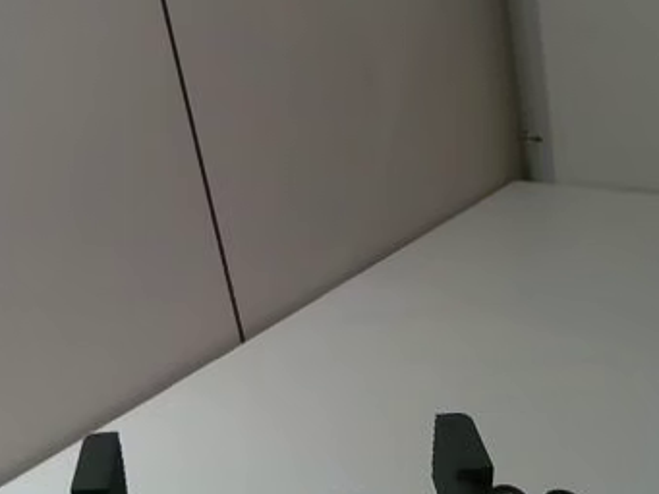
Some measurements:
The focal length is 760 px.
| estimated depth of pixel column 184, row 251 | 59.1 centimetres. |
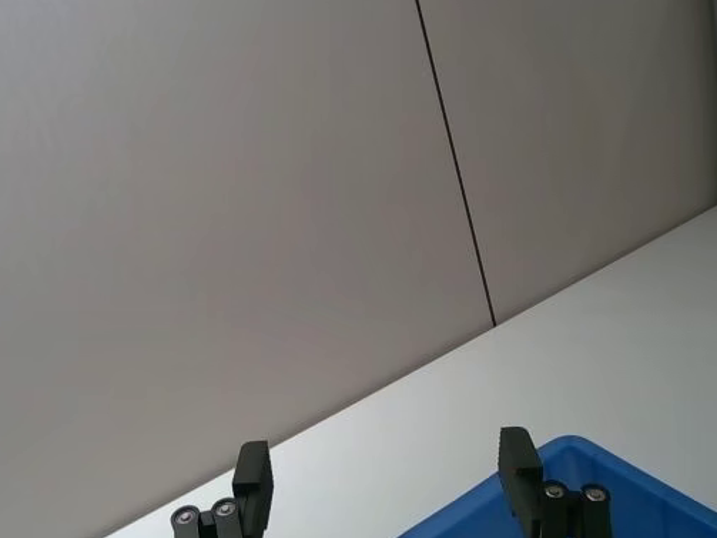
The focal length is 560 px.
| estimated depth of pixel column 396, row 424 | 53.4 centimetres. |
